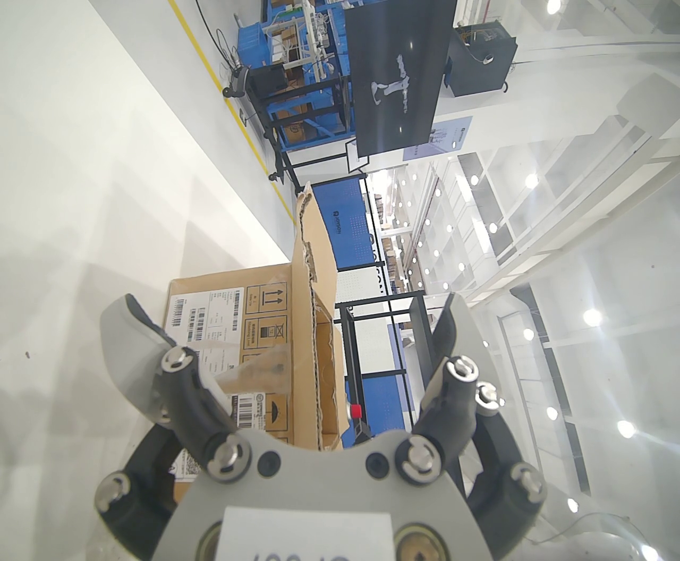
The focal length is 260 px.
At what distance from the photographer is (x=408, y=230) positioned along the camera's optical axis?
17.811ft

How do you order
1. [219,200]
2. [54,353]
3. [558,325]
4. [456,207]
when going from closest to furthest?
[54,353], [219,200], [558,325], [456,207]

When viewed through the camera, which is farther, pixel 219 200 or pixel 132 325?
pixel 219 200

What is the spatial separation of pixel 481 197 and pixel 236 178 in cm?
464.2

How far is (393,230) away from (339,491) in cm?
561.9

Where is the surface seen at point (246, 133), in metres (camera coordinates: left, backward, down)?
(0.720, -2.301, -1.402)

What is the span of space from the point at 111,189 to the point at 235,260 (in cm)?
25.3

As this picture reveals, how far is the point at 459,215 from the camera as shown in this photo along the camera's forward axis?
16.795 ft

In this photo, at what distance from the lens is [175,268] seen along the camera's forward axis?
316 mm

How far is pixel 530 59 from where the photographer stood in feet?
8.950

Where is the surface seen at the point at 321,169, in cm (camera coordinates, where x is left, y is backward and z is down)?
(5.4, -363.4, -165.9)

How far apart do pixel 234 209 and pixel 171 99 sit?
1345mm

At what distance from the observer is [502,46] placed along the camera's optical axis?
96.88 inches

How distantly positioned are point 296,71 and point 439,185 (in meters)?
3.728

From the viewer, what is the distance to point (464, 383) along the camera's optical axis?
7.5 centimetres

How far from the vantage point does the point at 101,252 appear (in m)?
0.222

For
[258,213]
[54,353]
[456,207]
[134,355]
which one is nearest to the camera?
[134,355]

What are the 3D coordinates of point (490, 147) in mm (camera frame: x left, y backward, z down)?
(-2294, -3396, -1907)

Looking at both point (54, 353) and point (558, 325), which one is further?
point (558, 325)

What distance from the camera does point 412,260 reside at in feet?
18.279

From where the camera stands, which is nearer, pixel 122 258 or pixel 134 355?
pixel 134 355

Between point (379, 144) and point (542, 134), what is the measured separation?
7.642 feet

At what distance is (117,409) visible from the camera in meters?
0.210
